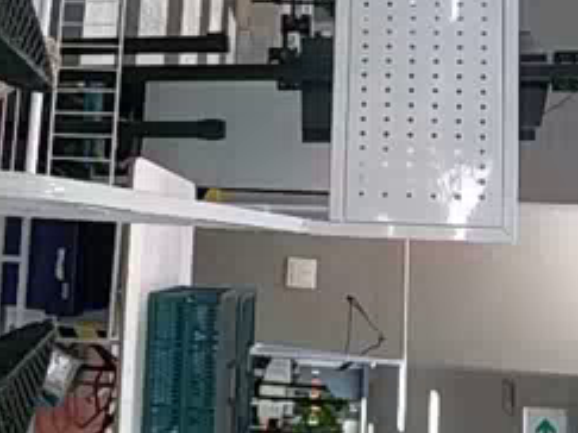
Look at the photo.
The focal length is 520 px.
Q: Please tell me whether pixel x=576, y=215 or pixel x=151, y=327 is farther from the camera.
A: pixel x=576, y=215
Q: distance from camera to pixel x=355, y=89?
A: 55 cm
Q: Compute the norm of the vector from pixel x=317, y=248 to pixel x=355, y=89.
A: 169 cm
Q: Work out how far pixel x=381, y=270 is from the camera's viewpoint.
A: 218 cm
Q: Estimate how far from the lens pixel x=317, y=248 is.
A: 222 cm
Q: What depth does the camera see pixel x=572, y=255 at?
A: 215 cm
Q: Pixel x=241, y=236 is how far from the camera?
A: 226 cm
